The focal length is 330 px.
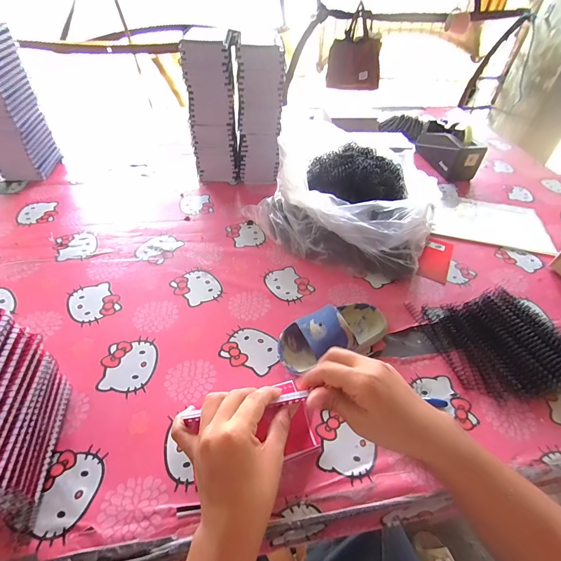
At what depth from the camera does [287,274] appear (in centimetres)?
60.1

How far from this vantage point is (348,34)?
163.0cm

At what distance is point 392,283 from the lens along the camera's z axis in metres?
0.601

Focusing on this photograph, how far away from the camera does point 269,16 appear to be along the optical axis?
5.232 feet

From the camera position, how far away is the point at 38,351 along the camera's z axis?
354 mm

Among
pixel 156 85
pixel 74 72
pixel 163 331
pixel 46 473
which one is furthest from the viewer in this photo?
pixel 156 85

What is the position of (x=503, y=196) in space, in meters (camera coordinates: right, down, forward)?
(0.564, -0.213, 0.833)

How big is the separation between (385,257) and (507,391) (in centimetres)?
26.4

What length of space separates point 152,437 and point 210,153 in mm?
608

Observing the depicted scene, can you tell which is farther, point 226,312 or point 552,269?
point 552,269

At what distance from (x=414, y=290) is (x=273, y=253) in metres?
0.268

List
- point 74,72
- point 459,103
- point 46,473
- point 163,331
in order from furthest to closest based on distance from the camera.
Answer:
point 459,103
point 74,72
point 163,331
point 46,473

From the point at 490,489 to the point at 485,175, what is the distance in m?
0.907

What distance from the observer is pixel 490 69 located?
2.100 meters

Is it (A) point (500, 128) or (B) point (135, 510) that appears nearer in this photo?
(B) point (135, 510)

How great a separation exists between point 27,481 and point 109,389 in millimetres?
123

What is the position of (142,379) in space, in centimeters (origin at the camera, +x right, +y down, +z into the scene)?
(-18.7, 13.4, 44.5)

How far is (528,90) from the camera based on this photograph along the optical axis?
1.890 meters

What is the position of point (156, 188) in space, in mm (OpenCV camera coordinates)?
(-296, -218, 784)

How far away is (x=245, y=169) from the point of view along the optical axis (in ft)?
2.598

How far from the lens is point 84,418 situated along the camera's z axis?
15.88 inches

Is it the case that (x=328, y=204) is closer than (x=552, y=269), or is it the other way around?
(x=328, y=204)

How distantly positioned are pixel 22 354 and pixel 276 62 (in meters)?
0.639
